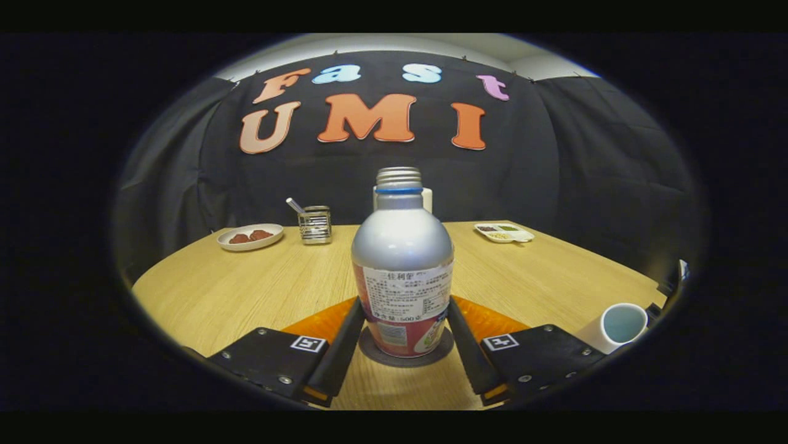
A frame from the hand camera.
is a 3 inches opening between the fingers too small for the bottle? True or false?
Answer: false
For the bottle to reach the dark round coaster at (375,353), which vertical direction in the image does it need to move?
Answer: down
